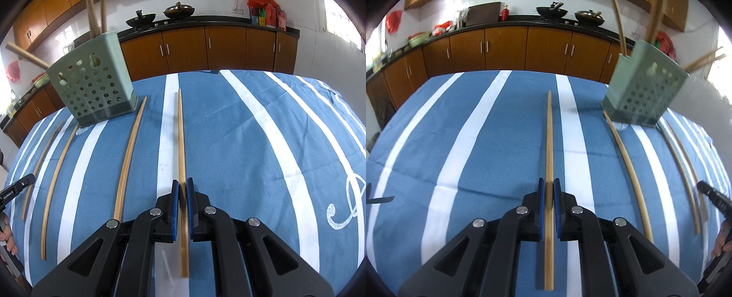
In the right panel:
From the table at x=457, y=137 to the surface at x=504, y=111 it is 0.08 meters.
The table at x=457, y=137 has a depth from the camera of 0.15 meters.
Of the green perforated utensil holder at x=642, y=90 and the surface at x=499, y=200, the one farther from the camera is the green perforated utensil holder at x=642, y=90.
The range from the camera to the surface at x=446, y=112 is 0.18 meters.
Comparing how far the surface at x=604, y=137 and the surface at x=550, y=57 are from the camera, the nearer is the surface at x=604, y=137.
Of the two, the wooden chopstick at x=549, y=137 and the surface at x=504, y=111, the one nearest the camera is the wooden chopstick at x=549, y=137.
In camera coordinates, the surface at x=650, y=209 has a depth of 0.12 meters.
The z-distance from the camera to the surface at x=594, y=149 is 0.17 meters.
